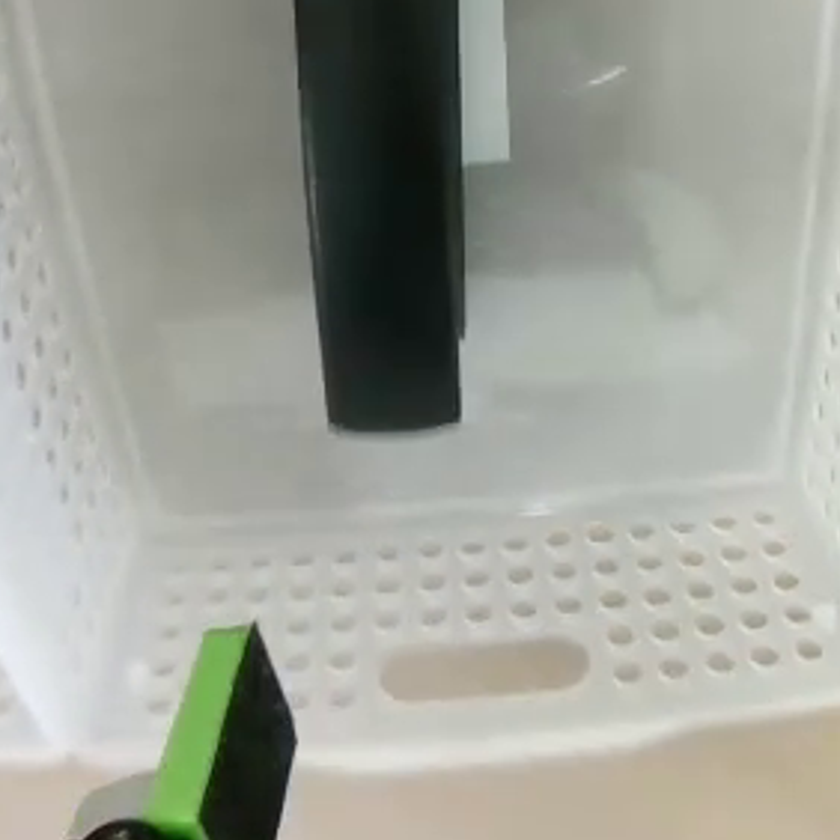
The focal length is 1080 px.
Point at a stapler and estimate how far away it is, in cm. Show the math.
Location: (385, 129)
Edge pixels: (303, 135), (461, 133)
Size in pixels = √((461 - 303)² + (135 - 133)²) = 158 px
Physical size ≈ 2.9 cm
Depth = focal length · physical size / size in pixels = 1080 · 2.9 / 158 = 19.8 cm
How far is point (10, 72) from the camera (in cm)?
21.6
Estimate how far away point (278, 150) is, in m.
0.239
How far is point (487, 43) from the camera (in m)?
0.231
